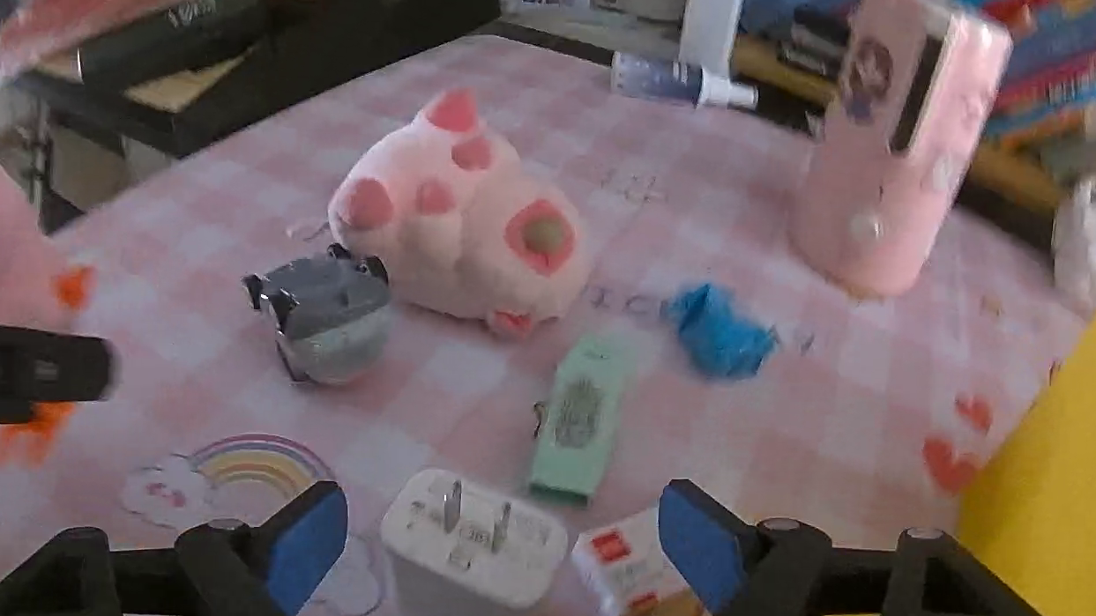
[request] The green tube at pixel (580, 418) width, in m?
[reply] Around 0.03 m, I'd say.
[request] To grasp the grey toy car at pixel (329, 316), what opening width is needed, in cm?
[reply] About 4 cm.
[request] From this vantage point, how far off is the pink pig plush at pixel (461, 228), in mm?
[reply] I'd estimate 250 mm.
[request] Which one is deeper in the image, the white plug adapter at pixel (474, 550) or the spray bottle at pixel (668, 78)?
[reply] The spray bottle is the more distant one.
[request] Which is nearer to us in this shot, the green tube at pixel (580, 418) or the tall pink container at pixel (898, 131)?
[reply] The nearer one is the green tube.
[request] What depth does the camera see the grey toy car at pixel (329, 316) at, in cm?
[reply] The camera is 22 cm from the grey toy car at pixel (329, 316).
